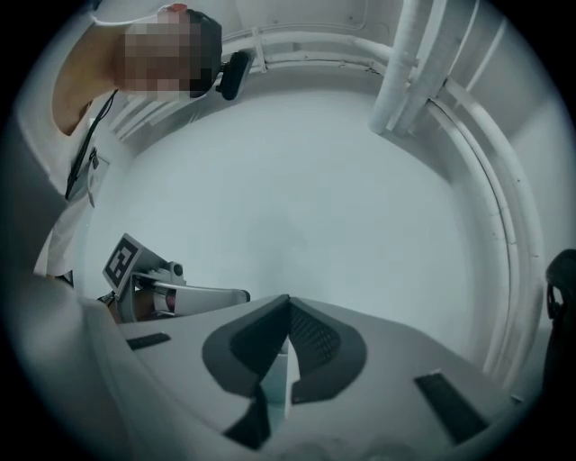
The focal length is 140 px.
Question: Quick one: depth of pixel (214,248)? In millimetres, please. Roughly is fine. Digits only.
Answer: 636

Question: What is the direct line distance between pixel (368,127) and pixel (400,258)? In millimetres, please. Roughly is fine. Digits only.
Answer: 908

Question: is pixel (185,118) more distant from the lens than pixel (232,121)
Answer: yes

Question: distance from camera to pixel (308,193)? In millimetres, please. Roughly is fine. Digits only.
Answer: 677

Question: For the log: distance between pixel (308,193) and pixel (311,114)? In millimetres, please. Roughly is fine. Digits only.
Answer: 689

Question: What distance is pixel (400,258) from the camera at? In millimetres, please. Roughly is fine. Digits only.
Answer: 549

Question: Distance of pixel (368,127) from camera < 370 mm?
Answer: no

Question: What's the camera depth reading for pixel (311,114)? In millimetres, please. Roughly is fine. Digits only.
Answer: 839

